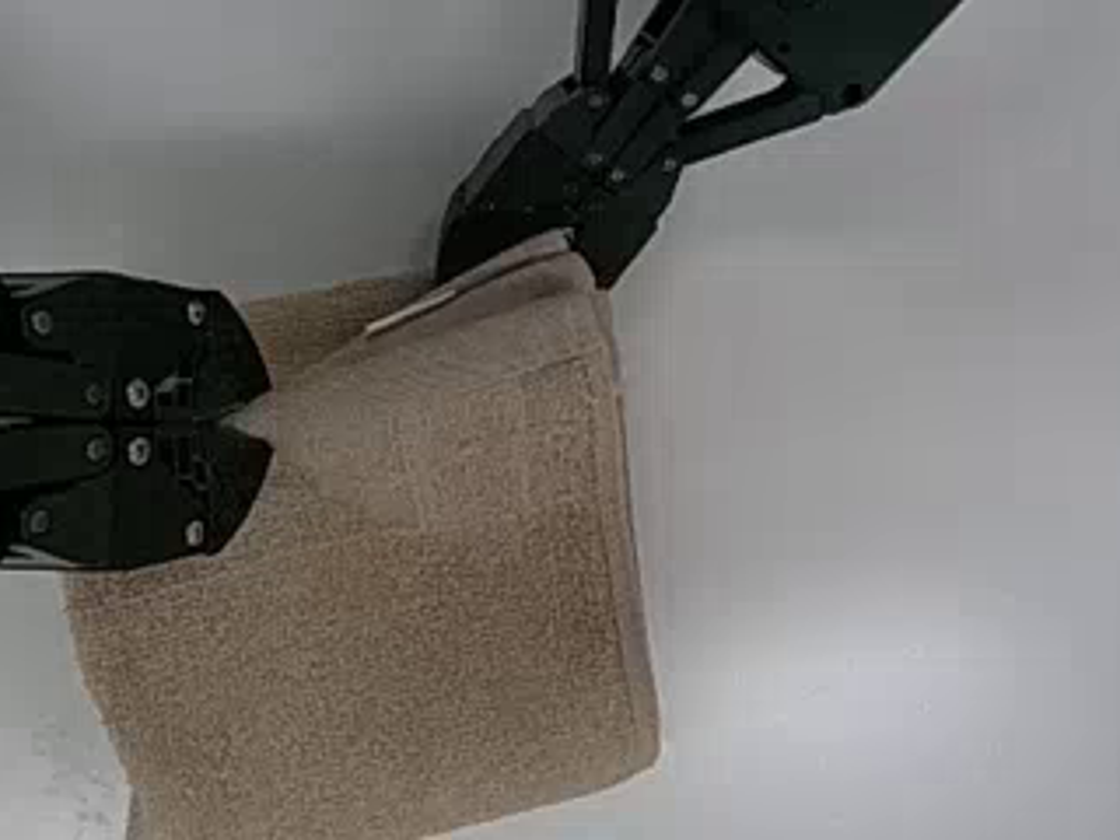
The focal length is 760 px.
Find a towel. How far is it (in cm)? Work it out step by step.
Pixel: (372, 680)
Edge pixels: (75, 629), (628, 504)
Span in pixels = √((628 - 75)² + (629 - 504)²) = 567 px
Real span ≈ 16.4 cm
Distance = focal length · real span / span in pixels = 760 · 16.4 / 567 = 22.0 cm
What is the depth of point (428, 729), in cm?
24.3
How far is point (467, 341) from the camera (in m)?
0.214
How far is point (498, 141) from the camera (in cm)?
22.1
